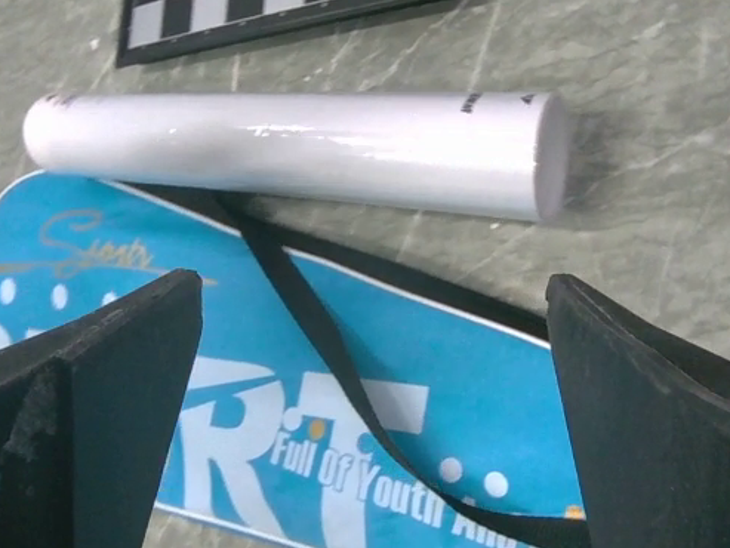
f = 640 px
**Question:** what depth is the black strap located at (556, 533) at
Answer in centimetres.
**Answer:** approx. 29.0 centimeters

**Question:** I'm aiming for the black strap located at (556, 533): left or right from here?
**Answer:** right

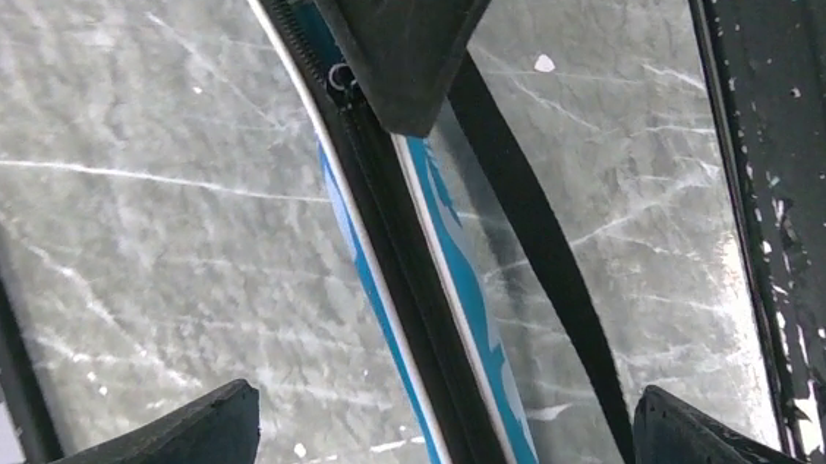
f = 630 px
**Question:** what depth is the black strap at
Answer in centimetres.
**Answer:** approx. 31.9 centimeters

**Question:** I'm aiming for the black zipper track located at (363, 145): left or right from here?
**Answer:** left

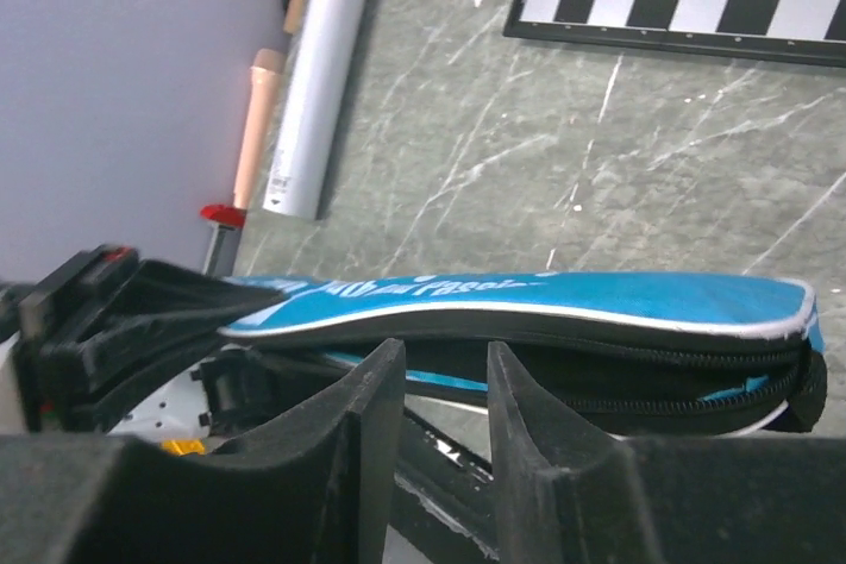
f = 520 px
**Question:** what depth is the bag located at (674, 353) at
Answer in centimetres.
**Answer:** approx. 17.5 centimeters

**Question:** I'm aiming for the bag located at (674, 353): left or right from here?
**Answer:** right

